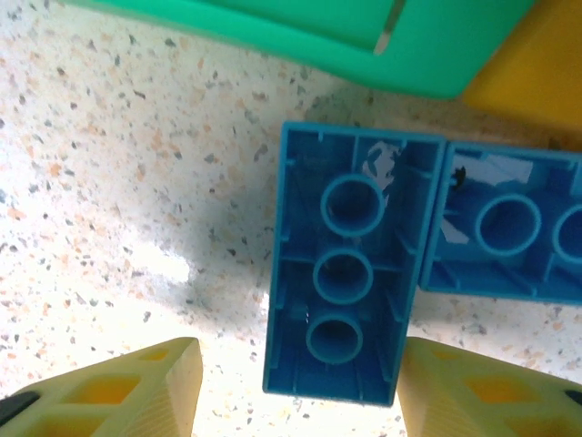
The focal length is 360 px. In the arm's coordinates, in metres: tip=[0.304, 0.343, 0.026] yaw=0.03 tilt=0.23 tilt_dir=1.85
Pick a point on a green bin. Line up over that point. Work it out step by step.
Green bin: at (299, 27)
Where the gripper would land: (298, 343)
Error right in the image ≈ 0.002 m
Error up in the image ≈ 0.073 m
Image right, in the arm's axes = (cos(yaw), sin(yaw)) = (cos(0.03), sin(0.03)) = (1.000, 0.030)
Image up, in the arm's axes = (-sin(yaw), cos(yaw)) = (-0.030, 1.000)
Move = error right × image right + error up × image up = 0.002 × (1.000, 0.030) + 0.073 × (-0.030, 1.000) = (0.000, 0.073) m
New position = tip + move = (0.304, 0.343) + (0.000, 0.073) = (0.304, 0.416) m
Length of the move = √(0.000² + 0.073²) = 0.073 m
Lined up to begin with (within 0.02 m)? 0.073 ≥ 0.02, so no
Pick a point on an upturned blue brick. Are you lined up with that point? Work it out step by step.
Upturned blue brick: at (338, 273)
Where the gripper would land: (298, 343)
Error right in the image ≈ 0.011 m
Error up in the image ≈ 0.020 m
Image right, in the arm's axes = (cos(yaw), sin(yaw)) = (cos(0.03), sin(0.03)) = (1.000, 0.030)
Image up, in the arm's axes = (-sin(yaw), cos(yaw)) = (-0.030, 1.000)
Move = error right × image right + error up × image up = 0.011 × (1.000, 0.030) + 0.020 × (-0.030, 1.000) = (0.010, 0.020) m
New position = tip + move = (0.304, 0.343) + (0.010, 0.020) = (0.314, 0.363) m
Length of the move = √(0.010² + 0.020²) = 0.022 m
Lined up (within 0.02 m)? 0.022 ≥ 0.02, so no
